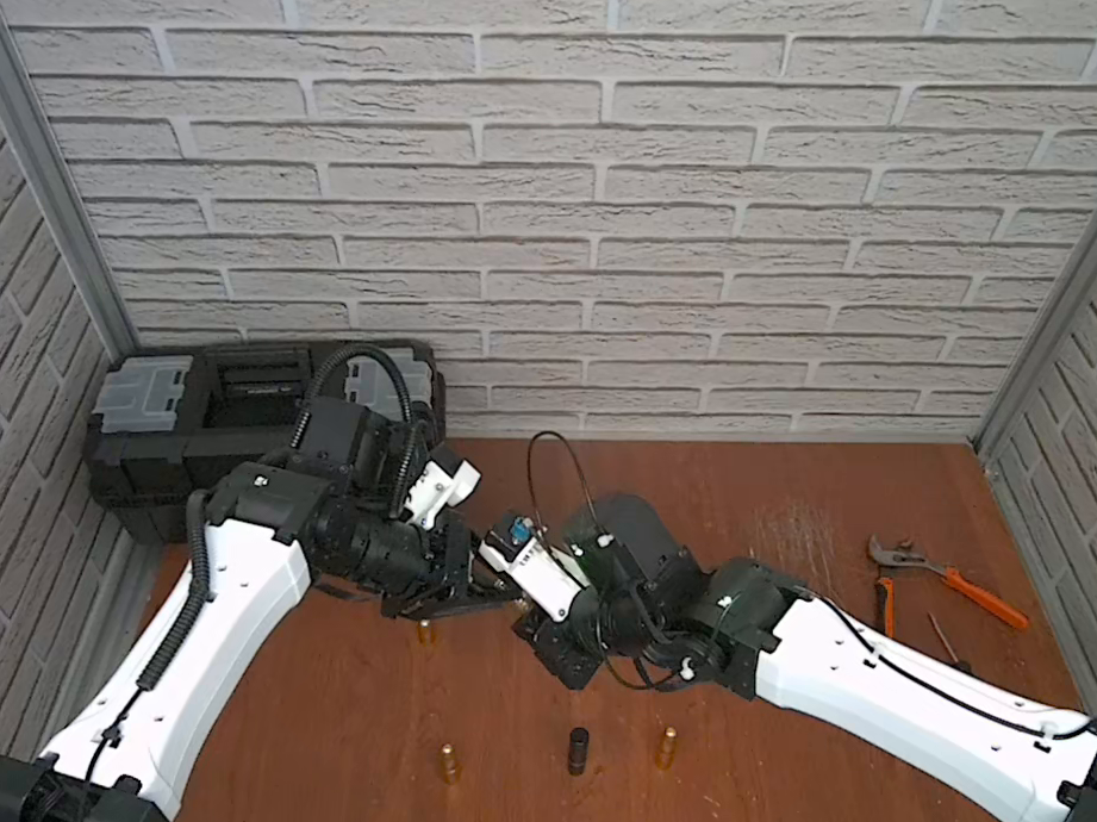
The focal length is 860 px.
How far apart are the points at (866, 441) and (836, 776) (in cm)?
53.8
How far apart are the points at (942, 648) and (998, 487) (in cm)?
36.6
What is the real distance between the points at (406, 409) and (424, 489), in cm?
6.9
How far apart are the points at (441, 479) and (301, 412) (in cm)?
13.8
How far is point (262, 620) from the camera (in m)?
0.530
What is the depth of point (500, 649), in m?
1.017
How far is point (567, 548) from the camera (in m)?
0.598
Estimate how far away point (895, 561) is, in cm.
108.8
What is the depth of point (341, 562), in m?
0.646
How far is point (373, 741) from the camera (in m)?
0.942
